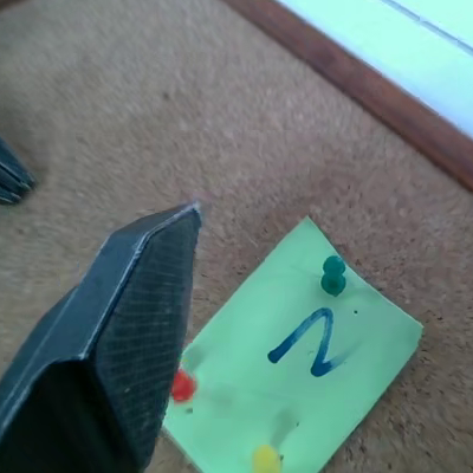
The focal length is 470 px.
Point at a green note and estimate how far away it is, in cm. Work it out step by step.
Location: (297, 405)
Edge pixels: (217, 312), (352, 431)
Size in pixels = √((352 − 217)² + (431 − 312)²) = 180 px
True size ≈ 5.3 cm
Distance from the camera = focal length × true size ÷ size in pixels = 470 × 5.3 ÷ 180 = 13.8 cm
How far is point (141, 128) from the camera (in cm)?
19.0
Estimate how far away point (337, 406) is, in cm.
13.0
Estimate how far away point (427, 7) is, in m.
0.237
